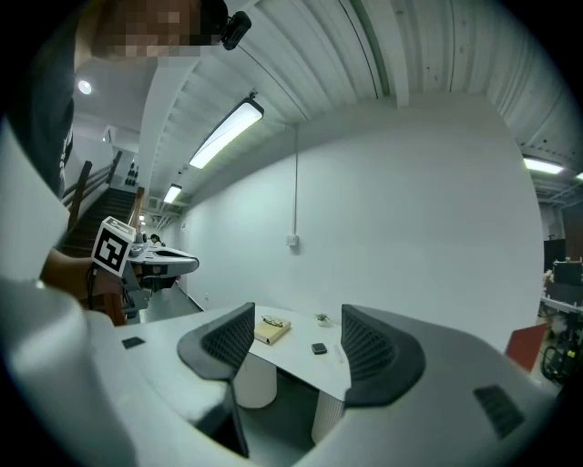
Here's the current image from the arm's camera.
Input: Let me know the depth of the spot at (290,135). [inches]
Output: 53.5
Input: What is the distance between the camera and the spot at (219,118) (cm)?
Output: 117.6
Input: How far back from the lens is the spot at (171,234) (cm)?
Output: 438.2
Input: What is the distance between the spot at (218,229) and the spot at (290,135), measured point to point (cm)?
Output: 166.5
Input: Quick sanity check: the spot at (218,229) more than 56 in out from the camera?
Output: Yep
